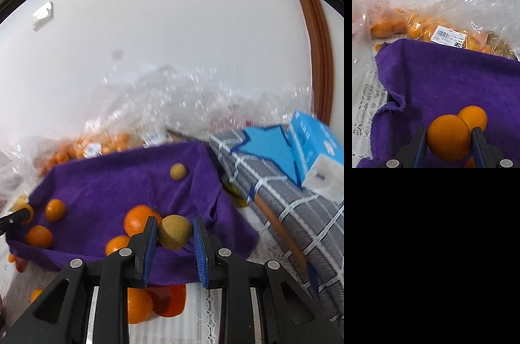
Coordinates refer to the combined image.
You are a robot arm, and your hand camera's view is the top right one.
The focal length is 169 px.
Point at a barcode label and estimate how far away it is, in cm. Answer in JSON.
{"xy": [448, 34], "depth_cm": 30.1}
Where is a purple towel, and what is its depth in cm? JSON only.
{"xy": [479, 79], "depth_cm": 26.2}
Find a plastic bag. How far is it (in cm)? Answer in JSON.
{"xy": [506, 8], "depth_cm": 34.6}
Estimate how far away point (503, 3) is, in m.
0.343
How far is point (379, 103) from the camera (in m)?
0.179
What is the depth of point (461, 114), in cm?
16.4
